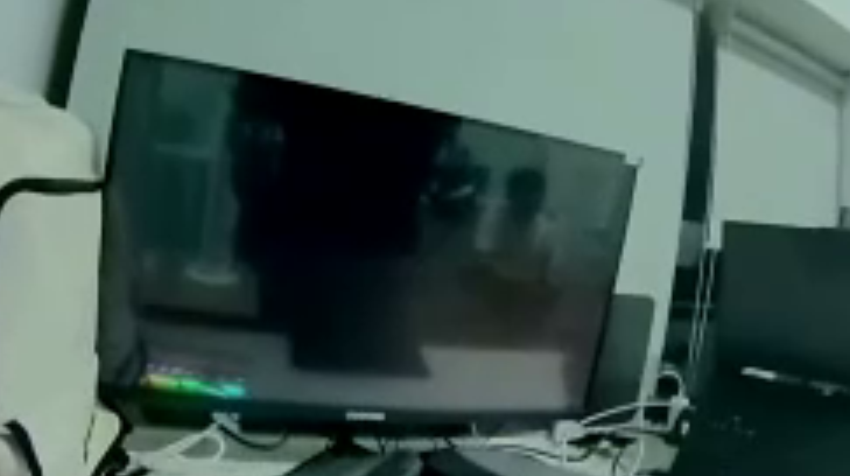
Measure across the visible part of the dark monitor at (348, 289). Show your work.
Physical span ≈ 37.2 cm
Opposite edges: (323, 425), (383, 102)
Span in pixels = √((383 − 323)² + (425 − 102)²) = 329 px
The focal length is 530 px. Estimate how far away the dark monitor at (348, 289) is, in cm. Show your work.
Distance from the camera = focal length × physical span / span in pixels = 530 × 37.2 / 329 = 59.9 cm
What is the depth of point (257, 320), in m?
0.542
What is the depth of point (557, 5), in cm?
106.3
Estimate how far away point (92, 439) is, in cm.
45.9
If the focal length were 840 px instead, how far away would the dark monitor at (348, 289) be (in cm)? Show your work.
Distance from the camera = focal length × physical span / span in pixels = 840 × 37.2 / 329 = 95.0 cm
